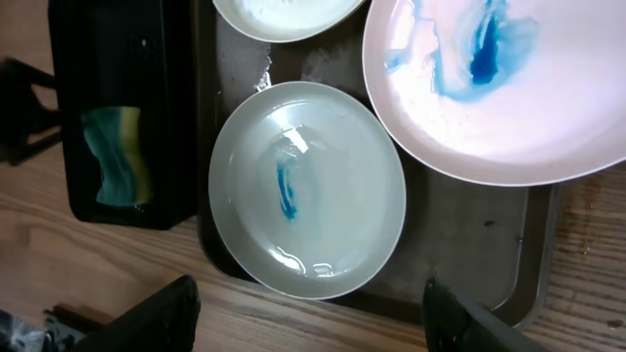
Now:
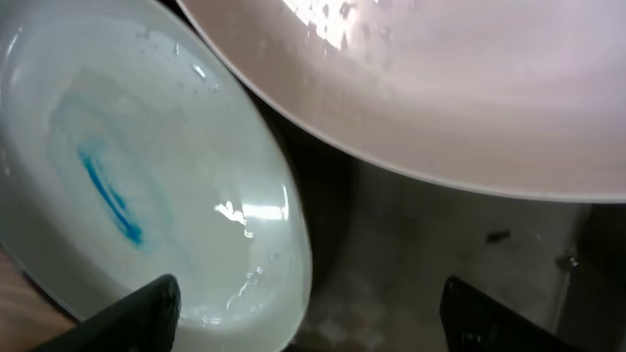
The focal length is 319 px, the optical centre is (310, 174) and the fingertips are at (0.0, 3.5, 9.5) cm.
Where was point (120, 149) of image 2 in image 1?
[305, 165]
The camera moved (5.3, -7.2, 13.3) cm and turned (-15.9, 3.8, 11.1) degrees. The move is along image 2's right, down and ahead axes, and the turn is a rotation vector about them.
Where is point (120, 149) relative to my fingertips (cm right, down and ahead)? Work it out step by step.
In image 1: (305, 165)
Lens distortion: small
Without the rotation = (305, 165) rotated by (15.9, -3.8, -11.1) degrees = (272, 77)
Shift in x = 272 - 120 = 152 px
Pixels from centre = 272 - 310 = -38 px
Depth = (focal length × move right - pixels from centre × move ahead) / shift = (319 × 5.3 - (-38) × 13.3) / 152 = (1690.7 - (-505.4)) / 152 = 2196.1 / 152 = 14.4 cm
Right of the camera = (x - centre x) × depth / focal length = (120 - 310) × 14.4 / 319 = -8.6 cm
Down from the camera = (y - centre y) × depth / focal length = (149 - 174) × 14.4 / 319 = -1.1 cm
Offset = (right, down, depth) - fingertips = (-8.6, -1.1, 14.4) - (0.0, 3.5, 9.5) = (-8.6, -4.6, 4.9) cm
Is that point where the fingertips would close? no
